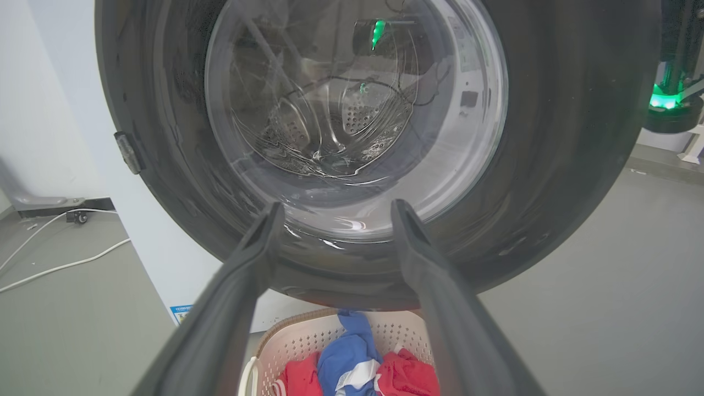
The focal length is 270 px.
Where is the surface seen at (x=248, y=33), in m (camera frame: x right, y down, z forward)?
(-0.117, -0.182, 0.308)

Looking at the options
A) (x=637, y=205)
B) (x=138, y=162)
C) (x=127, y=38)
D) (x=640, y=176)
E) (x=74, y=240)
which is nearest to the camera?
(x=127, y=38)

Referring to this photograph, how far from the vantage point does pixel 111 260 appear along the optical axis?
766 mm

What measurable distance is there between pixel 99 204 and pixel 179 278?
2.709 feet

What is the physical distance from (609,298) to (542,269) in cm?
16.3

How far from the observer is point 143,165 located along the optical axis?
300 mm

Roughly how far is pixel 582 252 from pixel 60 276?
153.3cm

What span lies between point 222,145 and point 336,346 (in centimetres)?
35.9

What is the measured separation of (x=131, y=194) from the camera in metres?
0.349

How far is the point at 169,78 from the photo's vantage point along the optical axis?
0.916 ft

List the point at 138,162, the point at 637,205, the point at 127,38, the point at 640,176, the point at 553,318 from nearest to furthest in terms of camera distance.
the point at 127,38, the point at 138,162, the point at 553,318, the point at 637,205, the point at 640,176

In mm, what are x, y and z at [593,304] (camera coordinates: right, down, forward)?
(617, 288, 654)

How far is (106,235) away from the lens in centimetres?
86.5

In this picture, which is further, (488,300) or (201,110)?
(488,300)

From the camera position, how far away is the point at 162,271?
0.426m

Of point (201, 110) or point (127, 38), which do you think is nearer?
point (127, 38)

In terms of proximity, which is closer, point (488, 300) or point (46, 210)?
point (488, 300)

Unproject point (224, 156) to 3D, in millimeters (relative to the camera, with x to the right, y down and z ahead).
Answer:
(-165, -45, 352)

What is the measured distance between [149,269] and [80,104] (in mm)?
261

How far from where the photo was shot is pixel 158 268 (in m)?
0.421

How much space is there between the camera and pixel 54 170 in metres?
0.863

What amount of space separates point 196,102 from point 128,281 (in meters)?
0.670

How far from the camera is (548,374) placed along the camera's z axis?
51.7 cm
